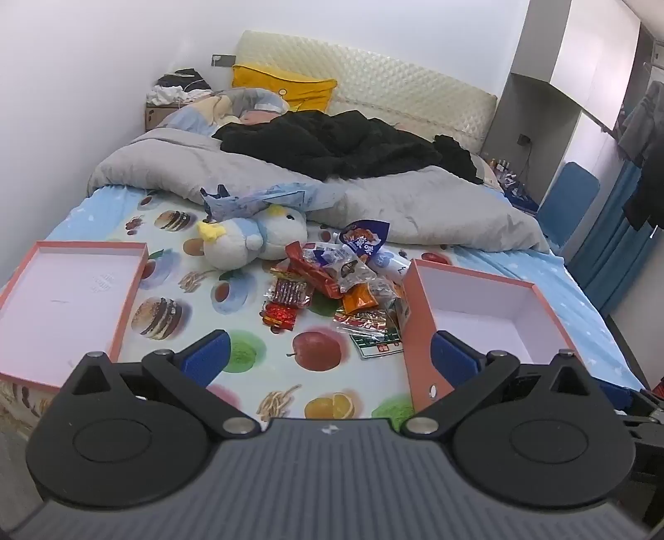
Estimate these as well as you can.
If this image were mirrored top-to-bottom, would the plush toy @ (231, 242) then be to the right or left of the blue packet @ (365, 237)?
left

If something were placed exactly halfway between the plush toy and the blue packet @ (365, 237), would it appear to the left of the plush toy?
no

